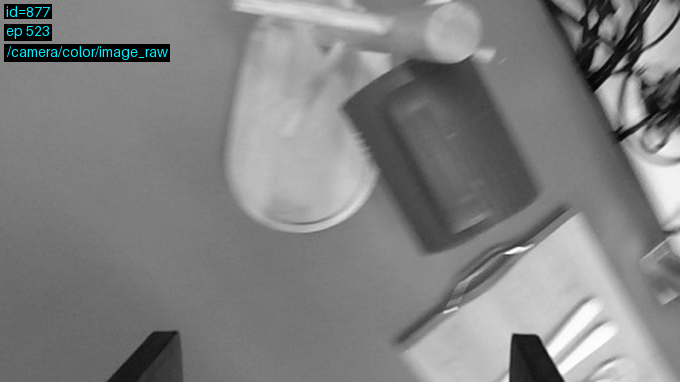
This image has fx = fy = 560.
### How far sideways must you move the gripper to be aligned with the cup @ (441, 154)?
From here, 3.9cm right.

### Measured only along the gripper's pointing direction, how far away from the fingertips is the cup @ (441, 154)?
It's 10.8cm.

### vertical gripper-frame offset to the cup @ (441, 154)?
Moving 5.4cm up aligns it.

